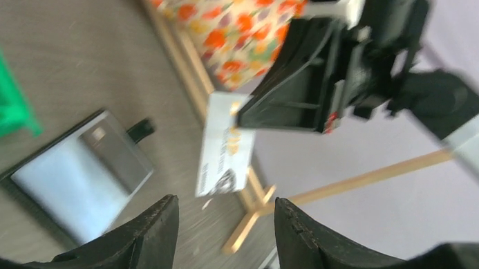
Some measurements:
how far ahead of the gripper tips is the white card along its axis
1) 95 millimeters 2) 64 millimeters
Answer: 1
